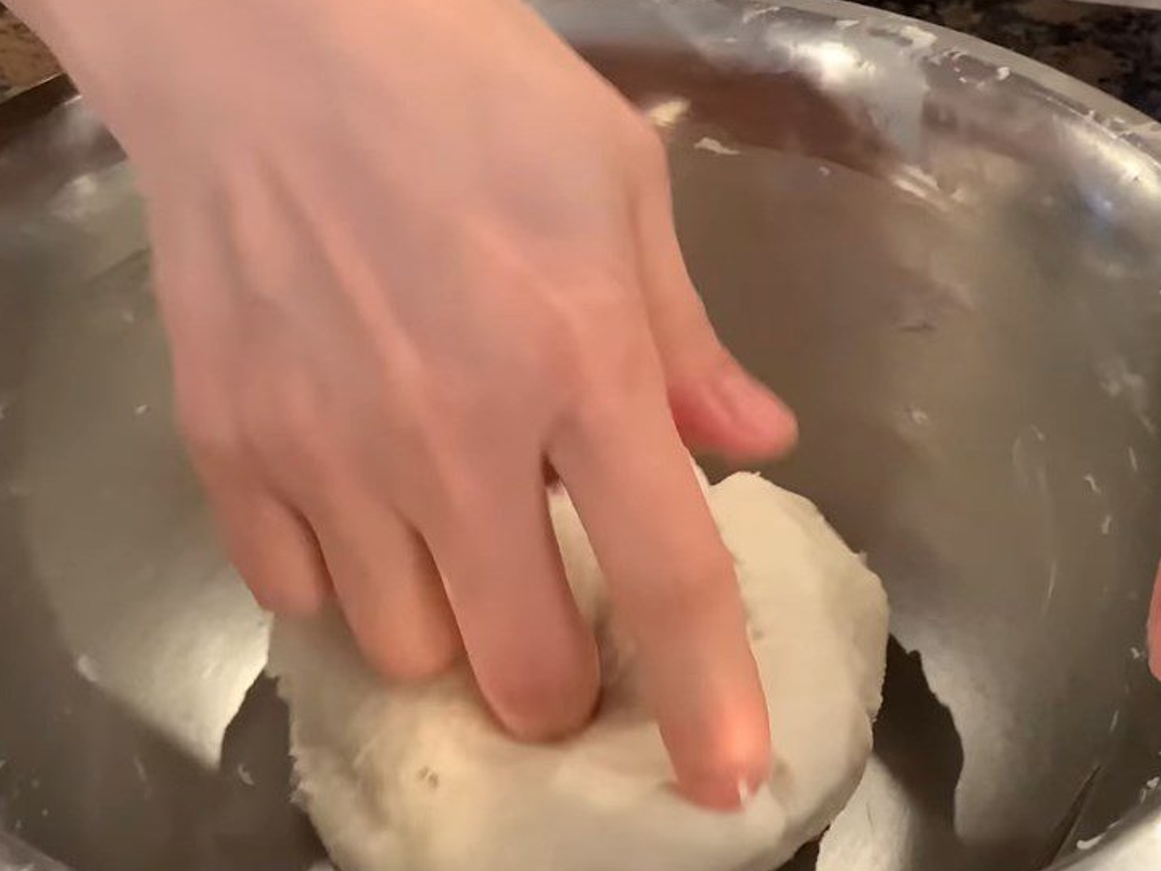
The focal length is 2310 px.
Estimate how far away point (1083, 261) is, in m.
0.577
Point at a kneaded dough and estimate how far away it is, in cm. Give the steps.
Location: (602, 783)
Edge pixels: (323, 841), (882, 662)
Apparent size = √((882 − 323)² + (841 − 662)²) = 587 px
Physical size ≈ 13.5 cm
Distance = focal length × physical size ÷ apparent size = 2310 × 13.5 ÷ 587 = 53.1 cm
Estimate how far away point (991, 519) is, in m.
0.599
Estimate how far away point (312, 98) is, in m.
0.446
